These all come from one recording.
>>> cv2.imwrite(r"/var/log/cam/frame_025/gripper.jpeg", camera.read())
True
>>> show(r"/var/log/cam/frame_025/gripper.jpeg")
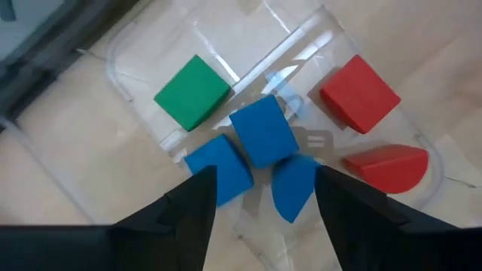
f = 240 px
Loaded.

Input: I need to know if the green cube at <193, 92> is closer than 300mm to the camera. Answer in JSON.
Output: {"result": true}
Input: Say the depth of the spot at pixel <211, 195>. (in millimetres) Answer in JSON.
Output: {"result_mm": 92}
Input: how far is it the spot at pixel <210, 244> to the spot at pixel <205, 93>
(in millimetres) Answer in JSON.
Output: {"result_mm": 113}
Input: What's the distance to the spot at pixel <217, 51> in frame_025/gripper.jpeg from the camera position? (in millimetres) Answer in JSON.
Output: {"result_mm": 172}
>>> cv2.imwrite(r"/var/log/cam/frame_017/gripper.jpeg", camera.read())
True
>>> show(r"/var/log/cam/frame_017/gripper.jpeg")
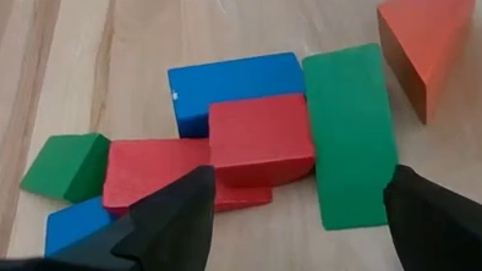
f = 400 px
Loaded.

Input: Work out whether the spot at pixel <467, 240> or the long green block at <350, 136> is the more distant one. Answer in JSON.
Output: {"result": "long green block at <350, 136>"}
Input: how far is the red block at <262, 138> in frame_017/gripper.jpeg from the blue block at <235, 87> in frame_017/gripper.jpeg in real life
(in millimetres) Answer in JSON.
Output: {"result_mm": 35}
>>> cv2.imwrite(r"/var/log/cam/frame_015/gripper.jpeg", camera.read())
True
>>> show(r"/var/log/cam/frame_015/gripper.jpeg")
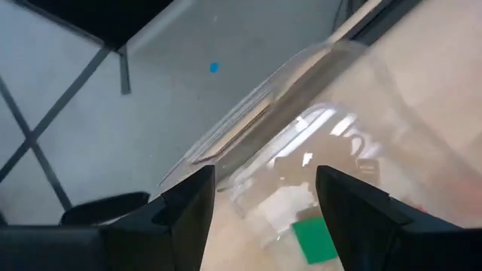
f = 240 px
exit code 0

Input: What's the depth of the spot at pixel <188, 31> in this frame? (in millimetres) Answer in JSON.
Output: {"result_mm": 1207}
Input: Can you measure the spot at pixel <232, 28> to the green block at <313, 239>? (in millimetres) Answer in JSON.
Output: {"result_mm": 1116}
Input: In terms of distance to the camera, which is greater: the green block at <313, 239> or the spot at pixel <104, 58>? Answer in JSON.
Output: {"result": "spot at pixel <104, 58>"}
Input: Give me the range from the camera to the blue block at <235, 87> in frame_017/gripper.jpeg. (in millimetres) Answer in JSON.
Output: {"result_mm": 173}
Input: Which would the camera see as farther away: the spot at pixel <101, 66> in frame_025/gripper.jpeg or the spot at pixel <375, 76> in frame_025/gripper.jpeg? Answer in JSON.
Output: {"result": "spot at pixel <101, 66> in frame_025/gripper.jpeg"}
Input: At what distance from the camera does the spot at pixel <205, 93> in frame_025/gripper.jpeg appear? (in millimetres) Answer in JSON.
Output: {"result_mm": 153}
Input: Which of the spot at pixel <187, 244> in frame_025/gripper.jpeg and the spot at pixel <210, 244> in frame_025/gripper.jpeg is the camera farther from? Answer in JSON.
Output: {"result": "spot at pixel <210, 244> in frame_025/gripper.jpeg"}
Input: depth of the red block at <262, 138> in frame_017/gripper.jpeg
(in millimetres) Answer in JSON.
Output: {"result_mm": 148}
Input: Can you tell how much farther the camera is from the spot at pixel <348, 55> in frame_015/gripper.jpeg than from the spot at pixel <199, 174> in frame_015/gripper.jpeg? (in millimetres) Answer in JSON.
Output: {"result_mm": 121}
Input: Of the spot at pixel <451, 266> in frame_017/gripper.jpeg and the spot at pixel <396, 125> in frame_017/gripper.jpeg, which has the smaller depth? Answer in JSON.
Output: {"result": "spot at pixel <451, 266> in frame_017/gripper.jpeg"}
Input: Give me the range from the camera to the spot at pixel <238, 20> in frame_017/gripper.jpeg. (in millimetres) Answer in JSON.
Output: {"result_mm": 214}
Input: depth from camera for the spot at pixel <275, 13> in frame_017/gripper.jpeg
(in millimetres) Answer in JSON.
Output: {"result_mm": 207}
